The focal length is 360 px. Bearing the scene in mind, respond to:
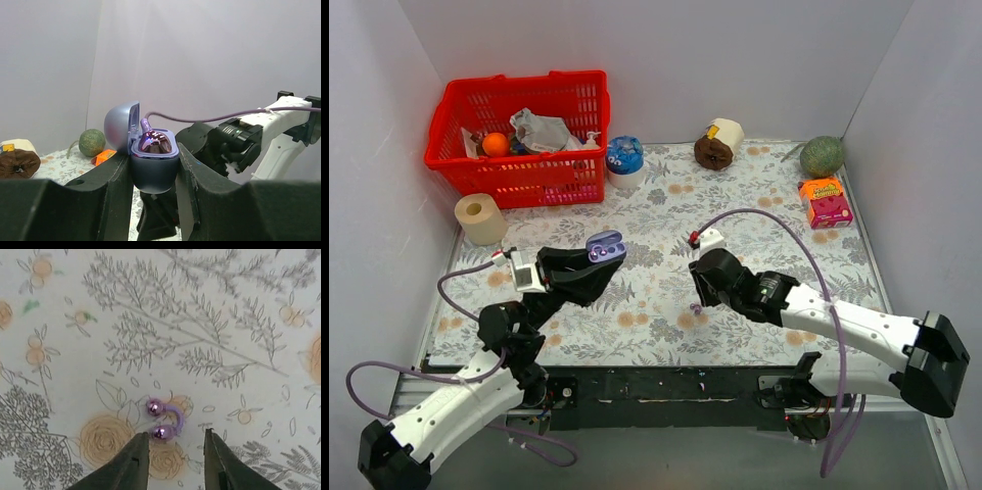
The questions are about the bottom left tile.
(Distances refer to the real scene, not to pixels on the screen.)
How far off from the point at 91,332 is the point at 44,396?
0.056m

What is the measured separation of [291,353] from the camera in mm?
245

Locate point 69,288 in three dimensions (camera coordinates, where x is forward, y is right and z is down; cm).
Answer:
(25.3, -6.2, -5.5)

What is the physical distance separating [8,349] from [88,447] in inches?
3.43

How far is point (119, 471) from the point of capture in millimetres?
100

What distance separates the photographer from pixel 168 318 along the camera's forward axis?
0.249 meters

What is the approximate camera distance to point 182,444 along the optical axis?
249 mm

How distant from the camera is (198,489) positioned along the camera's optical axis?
248mm

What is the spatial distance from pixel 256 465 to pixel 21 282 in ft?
0.679

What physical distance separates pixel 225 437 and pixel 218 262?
0.395 ft

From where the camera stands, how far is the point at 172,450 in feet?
0.817

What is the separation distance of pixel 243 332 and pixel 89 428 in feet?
0.414

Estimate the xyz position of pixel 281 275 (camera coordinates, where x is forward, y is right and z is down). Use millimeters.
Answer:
(245, 83, -64)

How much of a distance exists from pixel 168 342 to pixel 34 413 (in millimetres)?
106

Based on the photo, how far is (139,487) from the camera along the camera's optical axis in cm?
11.3

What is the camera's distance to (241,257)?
9.71 inches

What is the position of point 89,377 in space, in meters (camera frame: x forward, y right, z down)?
(0.252, -0.049, 0.006)

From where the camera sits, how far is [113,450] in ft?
0.824
